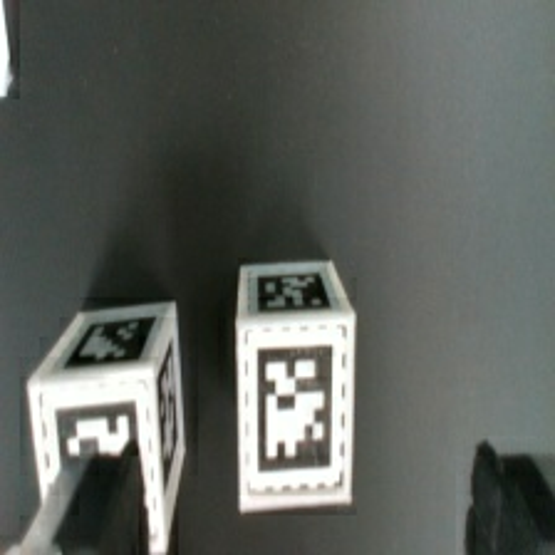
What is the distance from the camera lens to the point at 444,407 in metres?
0.14

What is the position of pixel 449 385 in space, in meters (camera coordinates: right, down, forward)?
(0.059, 0.022, 0.138)

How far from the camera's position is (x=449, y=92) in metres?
0.12

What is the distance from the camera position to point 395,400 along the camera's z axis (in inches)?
5.40

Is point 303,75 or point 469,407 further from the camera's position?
point 469,407

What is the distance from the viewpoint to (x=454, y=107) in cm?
12.4

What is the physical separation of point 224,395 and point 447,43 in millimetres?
95

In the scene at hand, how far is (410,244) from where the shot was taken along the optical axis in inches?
5.09

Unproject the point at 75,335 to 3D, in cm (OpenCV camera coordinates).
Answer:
(-5.9, 1.0, 11.2)

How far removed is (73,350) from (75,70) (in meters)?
0.05

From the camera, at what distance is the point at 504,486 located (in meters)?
0.07

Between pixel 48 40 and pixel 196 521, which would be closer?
pixel 48 40

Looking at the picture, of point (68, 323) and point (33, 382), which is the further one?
point (68, 323)

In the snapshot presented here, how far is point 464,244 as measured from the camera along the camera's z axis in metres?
0.13

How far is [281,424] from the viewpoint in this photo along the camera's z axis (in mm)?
102

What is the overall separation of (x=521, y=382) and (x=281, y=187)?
0.10m
